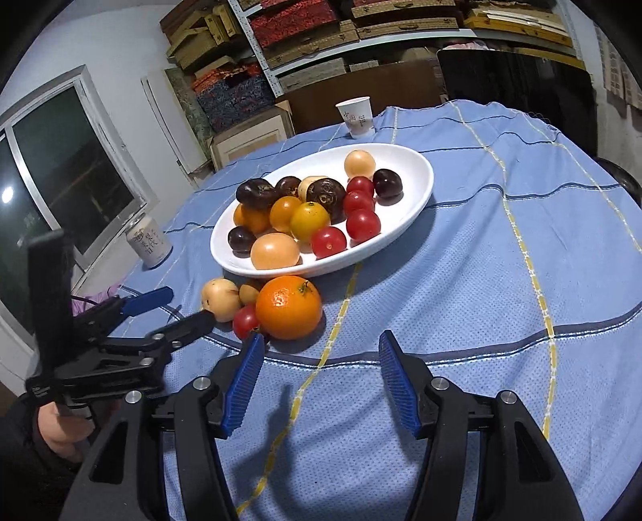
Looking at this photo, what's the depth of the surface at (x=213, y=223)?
around 39.3 cm

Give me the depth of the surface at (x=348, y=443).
around 11.0 cm

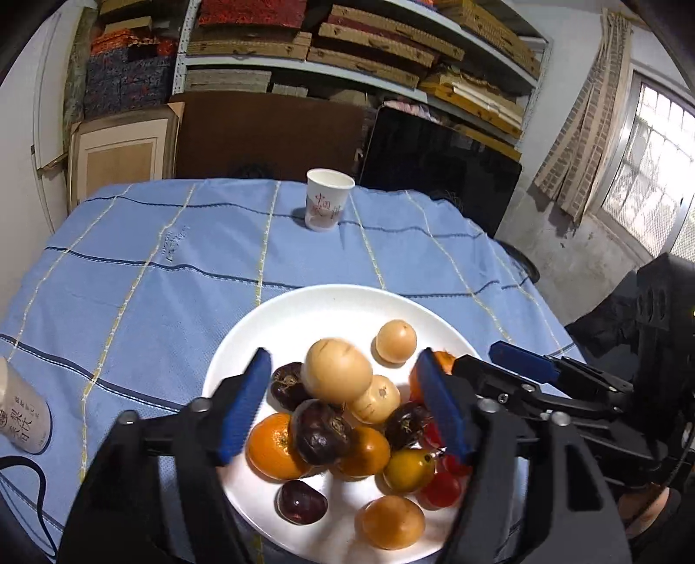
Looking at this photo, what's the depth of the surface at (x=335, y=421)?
around 14.3 cm

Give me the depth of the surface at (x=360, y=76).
around 92.0 cm

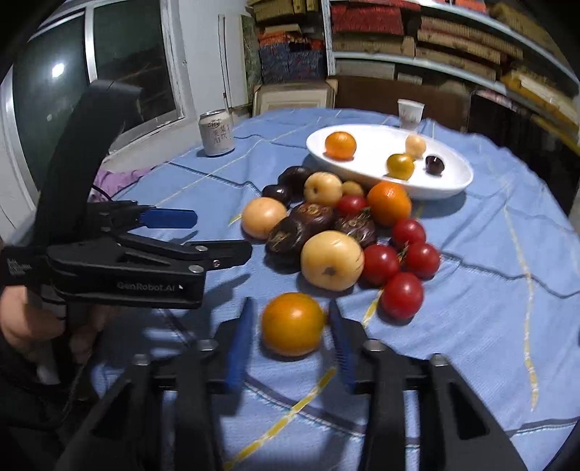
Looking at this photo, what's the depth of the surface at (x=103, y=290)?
around 7.0 cm

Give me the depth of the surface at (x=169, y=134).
around 111.3 cm

